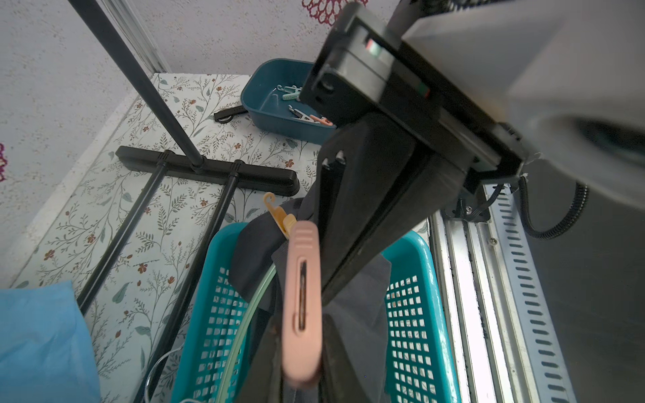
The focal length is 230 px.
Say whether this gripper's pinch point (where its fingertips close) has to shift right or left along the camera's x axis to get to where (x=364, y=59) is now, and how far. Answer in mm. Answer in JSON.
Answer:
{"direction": "right", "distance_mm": 20}

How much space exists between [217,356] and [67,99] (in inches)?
22.36

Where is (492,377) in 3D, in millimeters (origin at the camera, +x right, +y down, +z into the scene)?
(232, 207, 281)

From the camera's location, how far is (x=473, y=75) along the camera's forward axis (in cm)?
6.9

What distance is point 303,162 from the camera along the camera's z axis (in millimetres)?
449

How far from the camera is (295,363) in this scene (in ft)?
0.216

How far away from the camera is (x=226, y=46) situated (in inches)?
24.32

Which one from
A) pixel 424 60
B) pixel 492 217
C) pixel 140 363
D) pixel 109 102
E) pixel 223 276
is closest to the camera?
pixel 424 60

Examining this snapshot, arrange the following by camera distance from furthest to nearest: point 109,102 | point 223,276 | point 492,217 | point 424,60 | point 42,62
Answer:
point 109,102
point 42,62
point 492,217
point 223,276
point 424,60

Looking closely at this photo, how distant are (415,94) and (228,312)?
298 millimetres

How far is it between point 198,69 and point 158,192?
432mm

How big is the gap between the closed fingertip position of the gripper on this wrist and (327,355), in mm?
29

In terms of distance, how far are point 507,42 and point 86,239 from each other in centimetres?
59.3

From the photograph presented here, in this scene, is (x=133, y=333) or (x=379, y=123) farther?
(x=133, y=333)

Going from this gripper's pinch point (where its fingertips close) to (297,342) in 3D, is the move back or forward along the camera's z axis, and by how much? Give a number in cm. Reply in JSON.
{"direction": "back", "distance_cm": 2.7}

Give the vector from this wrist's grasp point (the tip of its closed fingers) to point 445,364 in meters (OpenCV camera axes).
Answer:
(0.128, 0.093, 0.113)

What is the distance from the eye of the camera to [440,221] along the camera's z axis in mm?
371

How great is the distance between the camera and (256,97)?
507mm

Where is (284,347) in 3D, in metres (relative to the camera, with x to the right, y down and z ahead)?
(-0.007, 0.041, 0.067)

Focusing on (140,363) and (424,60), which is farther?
(140,363)

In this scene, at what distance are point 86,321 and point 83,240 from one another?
14.5cm

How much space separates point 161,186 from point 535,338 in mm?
644

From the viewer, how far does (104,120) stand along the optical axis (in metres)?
0.535

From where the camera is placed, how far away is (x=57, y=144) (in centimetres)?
45.2

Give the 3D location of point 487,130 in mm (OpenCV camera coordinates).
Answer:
(63, -23, 79)

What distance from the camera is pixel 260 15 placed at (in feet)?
1.774

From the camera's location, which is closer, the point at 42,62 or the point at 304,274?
the point at 304,274
